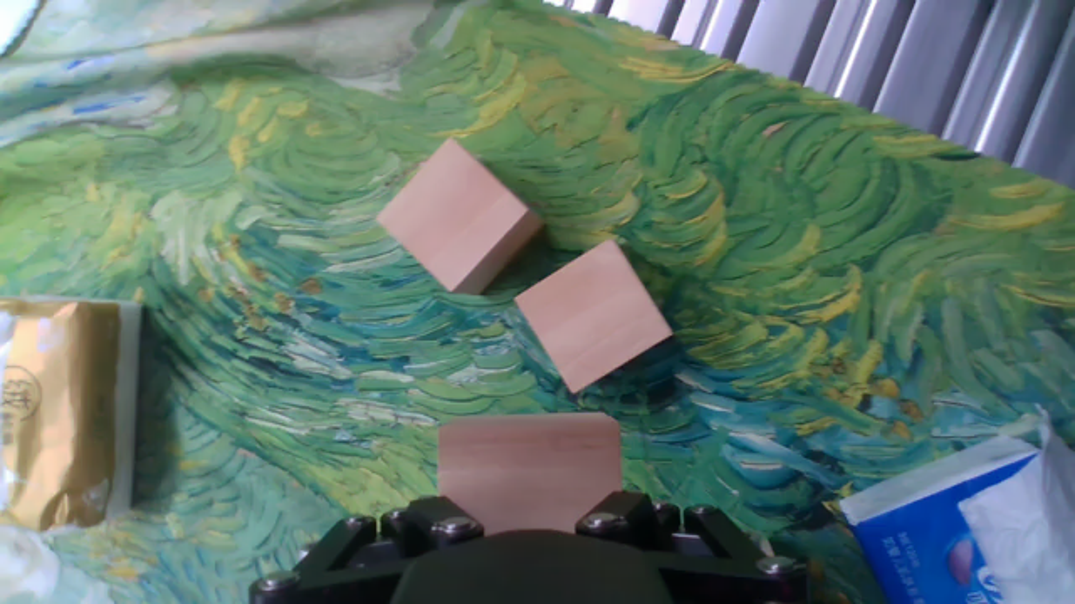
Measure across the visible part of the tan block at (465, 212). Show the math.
Real size ≈ 5.9 cm
Edges: (420, 261), (498, 179)
Size in pixels = √((498 − 420)² + (261 − 179)²) = 113 px
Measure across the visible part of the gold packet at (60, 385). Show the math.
Real size ≈ 12.9 cm
Edges: (60, 301), (60, 525)
Size in pixels = 525 − 301 = 224 px
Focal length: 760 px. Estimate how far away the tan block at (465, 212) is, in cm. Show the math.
Distance from the camera = focal length × real size ÷ size in pixels = 760 × 5.9 ÷ 113 = 39.7 cm
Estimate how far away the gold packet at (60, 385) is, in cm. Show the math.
Distance from the camera = focal length × real size ÷ size in pixels = 760 × 12.9 ÷ 224 = 43.8 cm
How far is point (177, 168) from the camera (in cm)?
48.9
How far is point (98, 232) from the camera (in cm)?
49.7
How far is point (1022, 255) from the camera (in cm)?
40.8
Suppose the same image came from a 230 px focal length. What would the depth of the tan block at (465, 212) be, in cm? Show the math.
Distance from the camera = focal length × real size ÷ size in pixels = 230 × 5.9 ÷ 113 = 12.0 cm
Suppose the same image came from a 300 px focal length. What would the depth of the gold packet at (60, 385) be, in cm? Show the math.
Distance from the camera = focal length × real size ÷ size in pixels = 300 × 12.9 ÷ 224 = 17.3 cm
